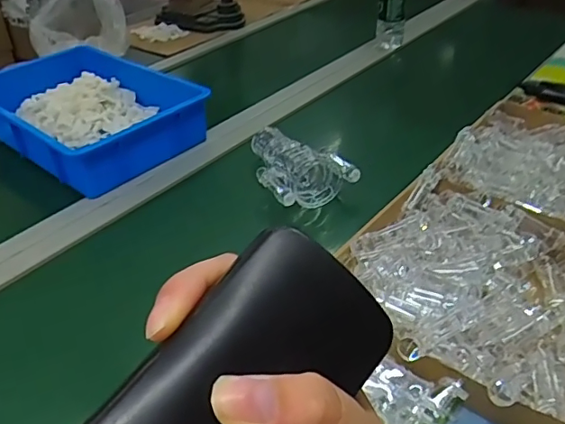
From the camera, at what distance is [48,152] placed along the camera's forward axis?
2.737 ft

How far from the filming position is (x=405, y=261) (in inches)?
22.49

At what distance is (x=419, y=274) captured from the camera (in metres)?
0.56

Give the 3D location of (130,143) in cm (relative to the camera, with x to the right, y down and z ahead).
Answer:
(-23.8, -10.6, 83.6)

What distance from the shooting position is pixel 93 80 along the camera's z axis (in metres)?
1.04

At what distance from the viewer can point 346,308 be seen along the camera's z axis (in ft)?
0.55

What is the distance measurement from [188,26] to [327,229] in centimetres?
90.2

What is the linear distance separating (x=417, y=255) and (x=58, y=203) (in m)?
0.64

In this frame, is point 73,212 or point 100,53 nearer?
point 73,212

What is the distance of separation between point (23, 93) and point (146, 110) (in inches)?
9.54

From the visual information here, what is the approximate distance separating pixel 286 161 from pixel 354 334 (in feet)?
2.15

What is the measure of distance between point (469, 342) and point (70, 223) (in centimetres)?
57.5

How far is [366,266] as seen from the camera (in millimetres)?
599

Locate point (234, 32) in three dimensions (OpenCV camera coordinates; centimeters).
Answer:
(-12.9, -48.2, 144.8)

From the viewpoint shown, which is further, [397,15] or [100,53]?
[397,15]

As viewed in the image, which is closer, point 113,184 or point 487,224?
point 487,224

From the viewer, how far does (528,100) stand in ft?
3.51

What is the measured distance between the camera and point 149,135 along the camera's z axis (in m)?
0.86

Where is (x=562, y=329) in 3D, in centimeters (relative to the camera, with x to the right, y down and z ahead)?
(28.1, 11.8, 54.5)

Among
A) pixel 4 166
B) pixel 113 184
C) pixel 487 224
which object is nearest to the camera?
pixel 487 224

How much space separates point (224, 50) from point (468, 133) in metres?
1.03

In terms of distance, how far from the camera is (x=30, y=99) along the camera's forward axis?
40.10 inches

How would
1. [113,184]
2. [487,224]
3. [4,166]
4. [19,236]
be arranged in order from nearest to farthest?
1. [487,224]
2. [19,236]
3. [113,184]
4. [4,166]
